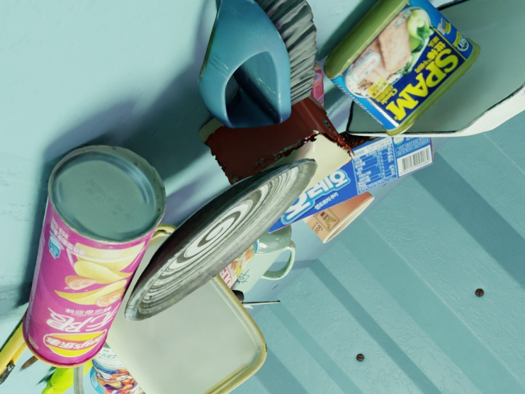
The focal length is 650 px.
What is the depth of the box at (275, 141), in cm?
56.0
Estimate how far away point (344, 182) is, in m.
0.668
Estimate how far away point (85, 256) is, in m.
0.426
